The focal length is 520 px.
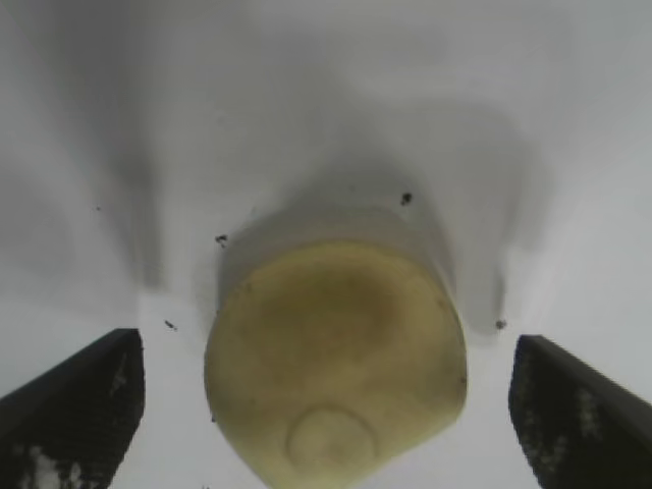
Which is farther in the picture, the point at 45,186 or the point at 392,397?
the point at 45,186

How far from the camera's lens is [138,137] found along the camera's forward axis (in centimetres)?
12.2

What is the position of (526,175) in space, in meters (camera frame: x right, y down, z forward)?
(0.046, -0.013, 0.122)

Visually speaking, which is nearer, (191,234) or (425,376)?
(425,376)

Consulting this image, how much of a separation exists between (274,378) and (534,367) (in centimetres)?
5.5

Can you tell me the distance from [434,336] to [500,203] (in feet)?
0.12

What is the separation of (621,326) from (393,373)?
69 millimetres

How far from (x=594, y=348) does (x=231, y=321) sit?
9.3cm

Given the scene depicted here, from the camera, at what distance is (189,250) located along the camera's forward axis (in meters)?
0.13

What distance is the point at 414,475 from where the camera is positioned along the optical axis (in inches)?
6.00

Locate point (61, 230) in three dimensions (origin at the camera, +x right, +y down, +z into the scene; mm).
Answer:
(-66, -1, 130)

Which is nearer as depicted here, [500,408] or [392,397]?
[392,397]

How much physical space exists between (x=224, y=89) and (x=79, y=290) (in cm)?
6.4

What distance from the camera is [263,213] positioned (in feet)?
0.42

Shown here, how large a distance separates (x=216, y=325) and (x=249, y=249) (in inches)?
0.79

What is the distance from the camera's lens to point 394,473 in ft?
0.50

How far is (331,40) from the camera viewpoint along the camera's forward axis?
0.373 feet

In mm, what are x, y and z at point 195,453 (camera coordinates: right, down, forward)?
(-39, 64, 151)

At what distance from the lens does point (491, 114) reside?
0.12 m

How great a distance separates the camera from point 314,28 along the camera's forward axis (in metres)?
0.11

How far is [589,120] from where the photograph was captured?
0.387ft
